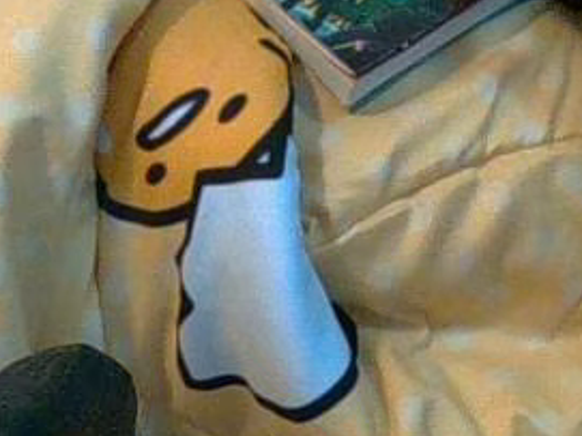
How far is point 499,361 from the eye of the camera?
345mm

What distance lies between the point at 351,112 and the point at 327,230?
1.75 inches

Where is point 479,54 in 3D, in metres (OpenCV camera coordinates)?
(0.071, -0.060, 0.338)

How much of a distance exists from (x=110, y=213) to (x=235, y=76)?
6.9 cm

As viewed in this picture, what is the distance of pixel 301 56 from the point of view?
0.345 metres

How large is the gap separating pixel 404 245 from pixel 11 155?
0.140 metres

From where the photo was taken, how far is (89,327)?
0.331 m

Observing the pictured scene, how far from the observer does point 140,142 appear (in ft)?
1.077

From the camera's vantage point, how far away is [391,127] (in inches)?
12.82

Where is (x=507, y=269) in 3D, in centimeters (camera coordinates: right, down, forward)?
(8.2, 2.0, 33.3)

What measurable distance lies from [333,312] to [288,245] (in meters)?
0.033

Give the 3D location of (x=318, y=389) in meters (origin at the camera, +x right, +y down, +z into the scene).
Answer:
(0.010, 0.061, 0.310)

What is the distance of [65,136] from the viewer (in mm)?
308

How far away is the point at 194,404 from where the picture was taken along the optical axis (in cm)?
35.4

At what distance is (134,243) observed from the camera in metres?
0.330

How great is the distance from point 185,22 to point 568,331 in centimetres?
19.0

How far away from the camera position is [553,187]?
1.068ft

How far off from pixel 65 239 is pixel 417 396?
5.50 inches
